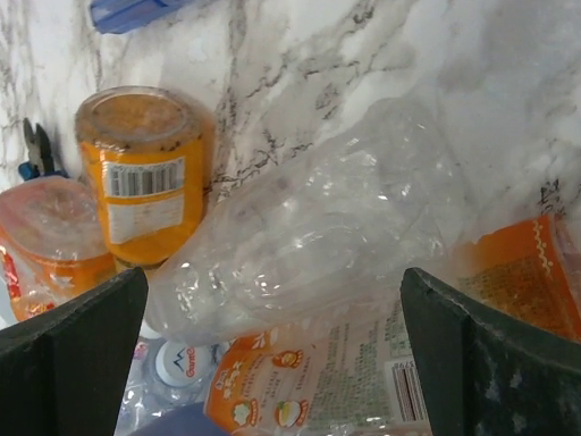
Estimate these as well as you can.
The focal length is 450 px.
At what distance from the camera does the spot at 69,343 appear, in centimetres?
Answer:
~9.8 centimeters
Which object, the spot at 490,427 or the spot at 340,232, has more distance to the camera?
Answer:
the spot at 340,232
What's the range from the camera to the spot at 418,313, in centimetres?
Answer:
~13.0 centimeters
